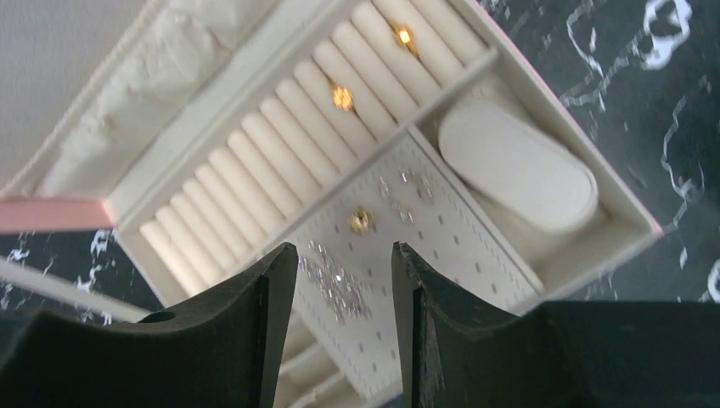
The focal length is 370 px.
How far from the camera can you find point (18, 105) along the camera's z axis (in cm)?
14.7

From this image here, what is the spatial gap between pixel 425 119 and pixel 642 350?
0.502 ft

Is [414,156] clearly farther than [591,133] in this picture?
No

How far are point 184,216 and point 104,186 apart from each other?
0.048 metres

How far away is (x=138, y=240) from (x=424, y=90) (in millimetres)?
191

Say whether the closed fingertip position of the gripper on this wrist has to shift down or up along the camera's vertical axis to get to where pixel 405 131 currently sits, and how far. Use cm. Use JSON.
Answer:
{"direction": "up", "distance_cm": 5.4}

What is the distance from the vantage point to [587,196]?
150 mm

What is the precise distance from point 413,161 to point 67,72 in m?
0.149

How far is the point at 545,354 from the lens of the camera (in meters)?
0.035

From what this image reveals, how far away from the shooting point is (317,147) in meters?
0.196

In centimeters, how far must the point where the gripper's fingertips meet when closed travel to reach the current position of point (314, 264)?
5.5

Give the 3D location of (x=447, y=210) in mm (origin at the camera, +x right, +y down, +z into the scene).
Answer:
(41, 1, 173)

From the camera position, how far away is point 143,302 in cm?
32.7

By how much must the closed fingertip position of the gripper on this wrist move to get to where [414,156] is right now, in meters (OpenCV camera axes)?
(0.034, -0.042, 0.026)

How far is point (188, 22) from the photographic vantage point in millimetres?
152

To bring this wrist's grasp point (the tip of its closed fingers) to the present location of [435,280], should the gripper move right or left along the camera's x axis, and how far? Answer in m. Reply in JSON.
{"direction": "right", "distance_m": 0.028}

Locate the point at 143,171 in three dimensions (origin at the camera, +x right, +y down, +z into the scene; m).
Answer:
(-0.126, -0.021, 0.213)

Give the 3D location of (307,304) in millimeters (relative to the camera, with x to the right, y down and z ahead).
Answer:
(-29, 53, 202)

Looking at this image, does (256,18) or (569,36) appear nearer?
(256,18)

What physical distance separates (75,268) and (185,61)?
28.7 cm

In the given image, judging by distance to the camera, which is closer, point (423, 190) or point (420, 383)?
point (420, 383)

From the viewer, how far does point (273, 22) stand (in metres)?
0.177

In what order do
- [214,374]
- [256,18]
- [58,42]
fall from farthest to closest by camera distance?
[256,18] > [58,42] > [214,374]

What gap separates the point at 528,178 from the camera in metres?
0.155

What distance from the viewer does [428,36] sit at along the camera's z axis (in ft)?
0.567

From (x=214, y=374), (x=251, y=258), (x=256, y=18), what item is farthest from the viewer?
(x=251, y=258)

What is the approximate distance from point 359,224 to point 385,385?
8.3 centimetres
